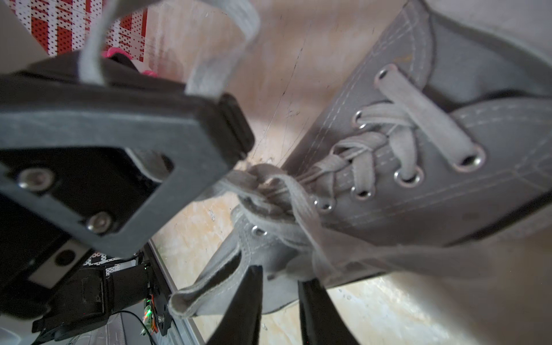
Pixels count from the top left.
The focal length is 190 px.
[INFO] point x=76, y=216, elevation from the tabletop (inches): 4.9
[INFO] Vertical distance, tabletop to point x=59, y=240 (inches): 5.1
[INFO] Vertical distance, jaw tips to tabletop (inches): 2.2
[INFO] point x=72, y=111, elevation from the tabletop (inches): 5.0
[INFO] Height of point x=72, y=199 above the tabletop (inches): 4.9
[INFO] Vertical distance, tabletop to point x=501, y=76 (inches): 1.5
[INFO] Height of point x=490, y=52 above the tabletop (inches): 1.6
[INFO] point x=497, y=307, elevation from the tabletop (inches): 0.0
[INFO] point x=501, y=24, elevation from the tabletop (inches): 1.6
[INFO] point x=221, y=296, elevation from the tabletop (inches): 2.3
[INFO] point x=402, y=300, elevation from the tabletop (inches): 0.0
